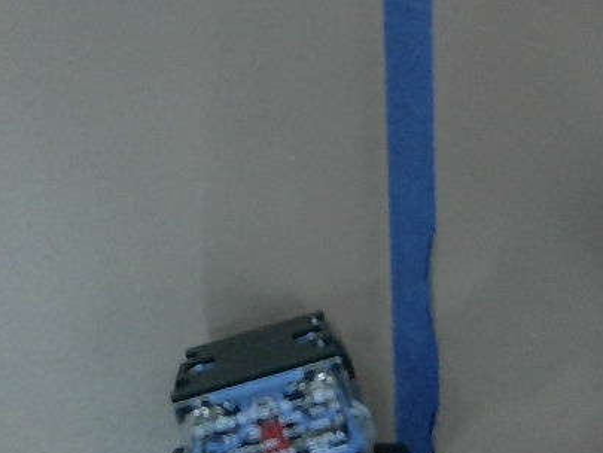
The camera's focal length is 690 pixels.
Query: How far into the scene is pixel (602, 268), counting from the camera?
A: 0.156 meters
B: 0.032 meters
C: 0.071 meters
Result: A: 0.156 meters
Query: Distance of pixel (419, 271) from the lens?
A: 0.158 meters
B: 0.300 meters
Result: A: 0.158 meters
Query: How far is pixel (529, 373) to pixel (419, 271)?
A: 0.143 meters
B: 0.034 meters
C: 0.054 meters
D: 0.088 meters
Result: B: 0.034 meters
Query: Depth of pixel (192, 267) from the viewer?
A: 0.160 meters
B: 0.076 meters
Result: A: 0.160 meters
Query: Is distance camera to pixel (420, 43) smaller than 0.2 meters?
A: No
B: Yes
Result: B: Yes
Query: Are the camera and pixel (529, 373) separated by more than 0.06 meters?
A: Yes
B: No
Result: A: Yes
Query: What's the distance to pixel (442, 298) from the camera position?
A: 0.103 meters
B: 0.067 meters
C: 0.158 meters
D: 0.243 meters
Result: C: 0.158 meters
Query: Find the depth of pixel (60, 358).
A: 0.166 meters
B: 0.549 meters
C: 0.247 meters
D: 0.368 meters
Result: A: 0.166 meters
